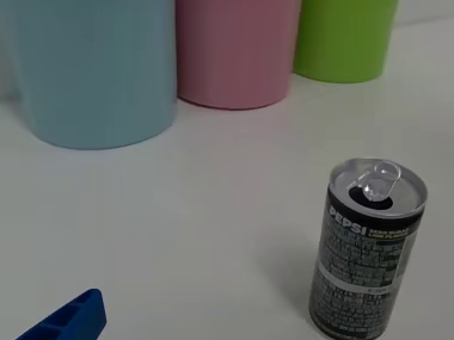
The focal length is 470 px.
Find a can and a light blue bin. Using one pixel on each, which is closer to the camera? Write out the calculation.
Can: at (370, 224), depth ≈ 23.3 cm
Light blue bin: at (89, 23), depth ≈ 37.8 cm
Compare the depths: 23.3 < 37.8
Closer to the camera: can
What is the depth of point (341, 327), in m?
0.278
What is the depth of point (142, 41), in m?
0.413
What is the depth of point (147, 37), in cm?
41.6
